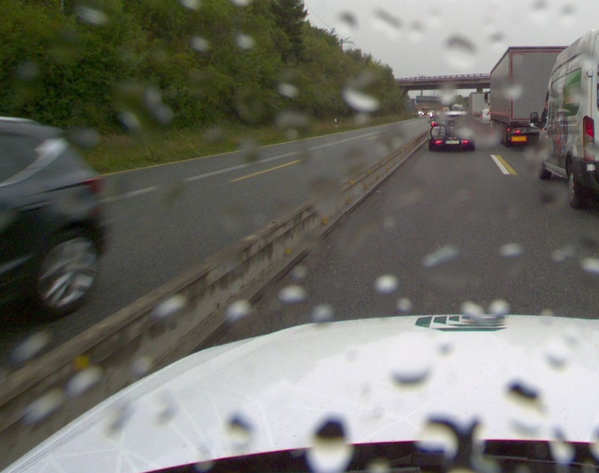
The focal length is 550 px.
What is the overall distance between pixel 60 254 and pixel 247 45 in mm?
34737

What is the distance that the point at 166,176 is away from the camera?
618 cm

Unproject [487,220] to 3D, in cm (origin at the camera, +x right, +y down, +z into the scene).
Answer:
(260, -16, 742)

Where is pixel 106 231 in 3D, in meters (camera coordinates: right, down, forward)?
(-1.52, -0.10, 5.26)

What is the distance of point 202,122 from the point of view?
2875 centimetres

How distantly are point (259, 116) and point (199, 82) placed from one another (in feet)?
21.5

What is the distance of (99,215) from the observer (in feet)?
17.0

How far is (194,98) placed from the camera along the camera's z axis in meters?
27.7

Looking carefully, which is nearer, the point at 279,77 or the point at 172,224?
the point at 172,224

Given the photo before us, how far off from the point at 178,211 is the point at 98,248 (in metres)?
1.26

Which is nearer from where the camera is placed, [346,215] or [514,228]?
[514,228]

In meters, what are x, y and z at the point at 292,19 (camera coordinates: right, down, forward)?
(-0.91, -20.94, 53.55)

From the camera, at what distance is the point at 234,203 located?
9804mm

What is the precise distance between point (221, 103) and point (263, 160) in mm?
14147

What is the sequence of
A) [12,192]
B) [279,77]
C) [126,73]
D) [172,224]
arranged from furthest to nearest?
[279,77] → [126,73] → [172,224] → [12,192]

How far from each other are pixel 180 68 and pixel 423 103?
42.0 ft

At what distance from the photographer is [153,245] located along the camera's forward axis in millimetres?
6140

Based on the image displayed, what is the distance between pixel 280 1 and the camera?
173 ft

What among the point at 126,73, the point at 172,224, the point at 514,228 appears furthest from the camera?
the point at 126,73

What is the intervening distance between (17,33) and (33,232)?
16535 mm

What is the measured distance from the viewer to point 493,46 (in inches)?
725

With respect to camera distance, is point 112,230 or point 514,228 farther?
point 514,228

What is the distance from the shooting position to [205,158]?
20343 millimetres
